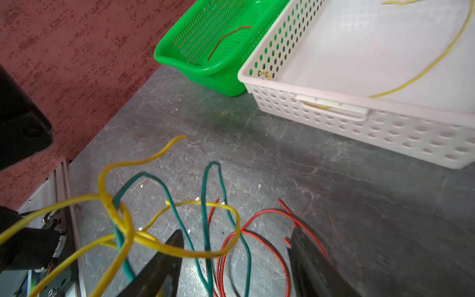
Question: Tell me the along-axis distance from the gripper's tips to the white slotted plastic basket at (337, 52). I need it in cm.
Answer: Approximately 26.1 cm

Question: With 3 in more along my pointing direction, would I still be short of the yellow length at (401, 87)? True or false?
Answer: True

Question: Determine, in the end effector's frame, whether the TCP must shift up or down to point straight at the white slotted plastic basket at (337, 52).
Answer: Up

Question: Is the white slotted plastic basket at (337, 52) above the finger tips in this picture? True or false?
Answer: True

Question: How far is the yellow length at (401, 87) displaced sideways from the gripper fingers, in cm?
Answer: 21.4 cm to the right

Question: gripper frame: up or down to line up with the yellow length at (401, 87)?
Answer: Up

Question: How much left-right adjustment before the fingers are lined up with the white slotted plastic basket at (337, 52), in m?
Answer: 0.174 m to the right

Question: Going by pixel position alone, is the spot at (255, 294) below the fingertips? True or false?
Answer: True

